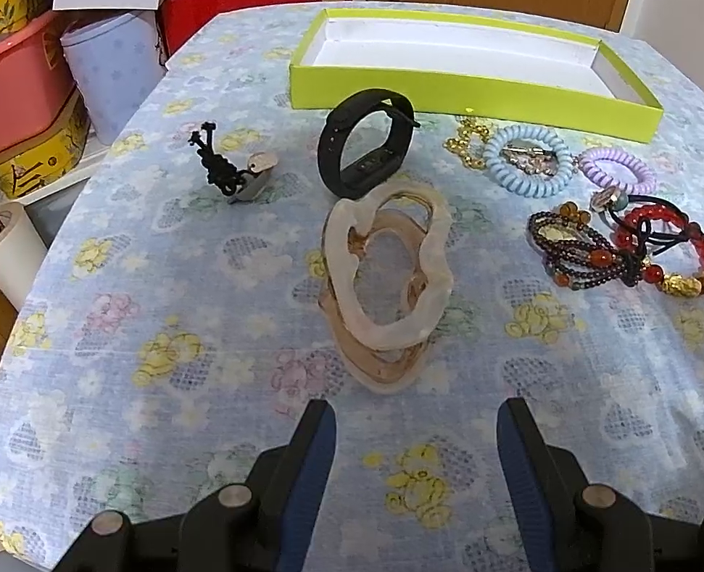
[request] Let me know the depth of pixel (x=630, y=259).
[reply] 18.6 cm
[request] whats closer to the camera pixel (x=50, y=288) or pixel (x=535, y=90)
[reply] pixel (x=50, y=288)
[request] Pixel (x=357, y=72) or pixel (x=96, y=106), which one's closer?
[reply] pixel (x=357, y=72)
[request] Checking: how far is pixel (x=242, y=17) from my camera right now?
[reply] 46.2 cm
